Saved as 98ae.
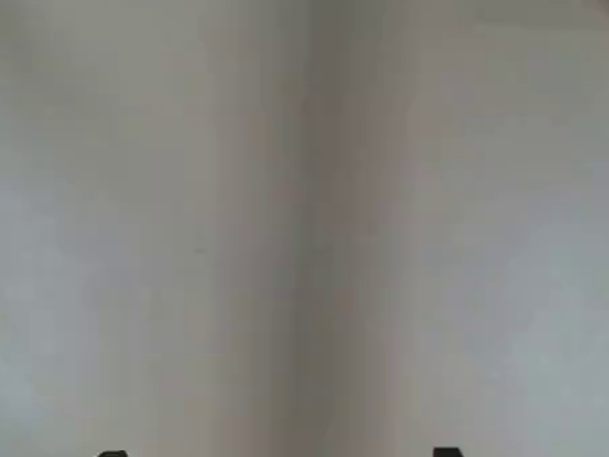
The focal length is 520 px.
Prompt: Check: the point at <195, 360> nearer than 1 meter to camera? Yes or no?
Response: yes

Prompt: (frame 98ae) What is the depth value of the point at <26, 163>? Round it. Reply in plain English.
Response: About 0.58 meters from the camera.

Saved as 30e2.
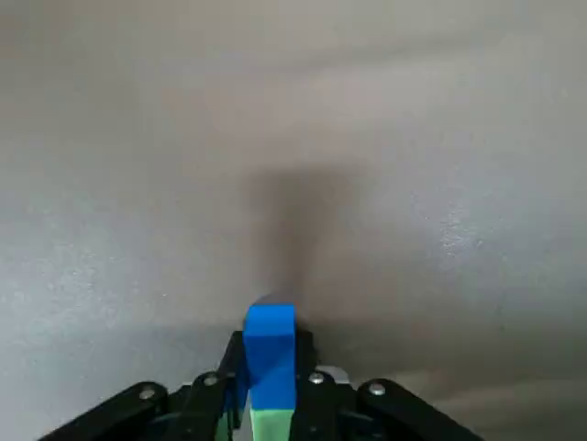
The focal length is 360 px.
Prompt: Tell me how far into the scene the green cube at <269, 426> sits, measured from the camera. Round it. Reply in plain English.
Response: Estimated at 0.14 meters.

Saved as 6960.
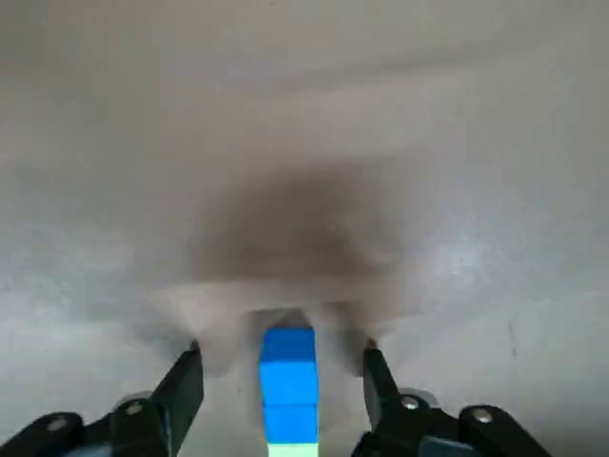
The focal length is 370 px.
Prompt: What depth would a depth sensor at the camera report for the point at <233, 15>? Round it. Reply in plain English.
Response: Looks like 0.11 meters.

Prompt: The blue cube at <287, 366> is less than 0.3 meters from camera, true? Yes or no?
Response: yes

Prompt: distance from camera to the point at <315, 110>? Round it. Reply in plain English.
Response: Looks like 0.12 meters.

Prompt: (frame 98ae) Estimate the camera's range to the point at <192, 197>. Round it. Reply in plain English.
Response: It's about 0.58 meters away.

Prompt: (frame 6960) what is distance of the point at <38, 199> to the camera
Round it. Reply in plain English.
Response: 0.13 meters or so.

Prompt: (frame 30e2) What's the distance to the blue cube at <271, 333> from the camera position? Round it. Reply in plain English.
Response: Depth: 0.13 meters.

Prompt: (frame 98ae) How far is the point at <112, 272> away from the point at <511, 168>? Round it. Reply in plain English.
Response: Just about 0.46 meters.

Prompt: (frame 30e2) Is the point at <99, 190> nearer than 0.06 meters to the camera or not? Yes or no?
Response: no

